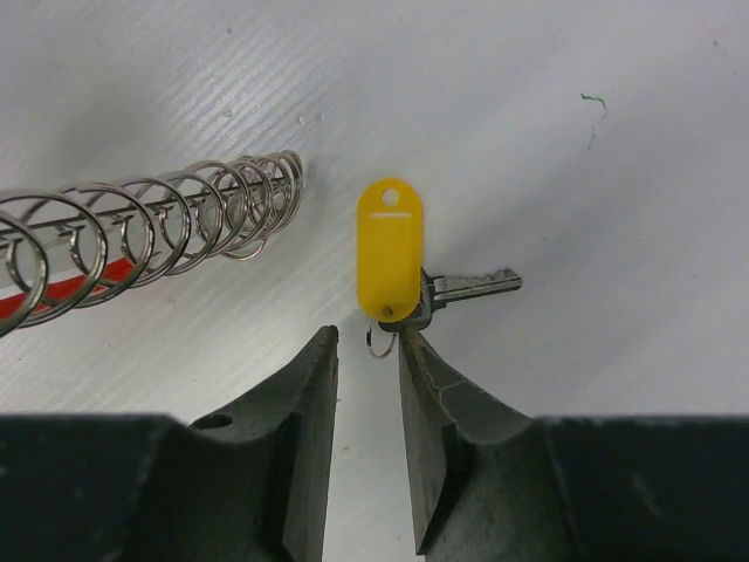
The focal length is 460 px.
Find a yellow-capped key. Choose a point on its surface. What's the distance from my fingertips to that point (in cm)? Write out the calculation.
Where the fingertips would meet: pixel (368, 334), depth ≈ 14.9 cm
Yellow-capped key: pixel (389, 210), depth ≈ 15.4 cm
Forward = object depth - fingertip depth = 15.4 - 14.9 = 0.5 cm
Right of the fingertips ≈ 0.7 cm
Down from the fingertips ≈ -4.1 cm
Total distance = √(forward² + right² + down²) = √(0.5² + 0.7² + (-4.1)²) = 4.2 cm
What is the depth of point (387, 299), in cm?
15.9
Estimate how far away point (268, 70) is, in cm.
14.5
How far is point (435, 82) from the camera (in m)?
0.146
